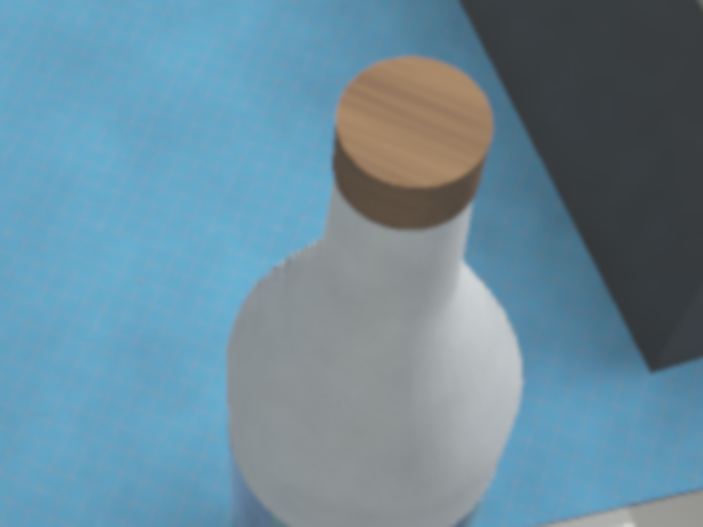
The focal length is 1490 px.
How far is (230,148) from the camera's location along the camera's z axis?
63.7cm

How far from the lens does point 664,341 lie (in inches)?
22.71

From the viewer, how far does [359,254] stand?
0.312m

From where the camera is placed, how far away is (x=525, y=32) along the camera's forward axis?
61.6cm

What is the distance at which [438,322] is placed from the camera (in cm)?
34.1

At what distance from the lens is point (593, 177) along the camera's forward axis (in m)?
0.594
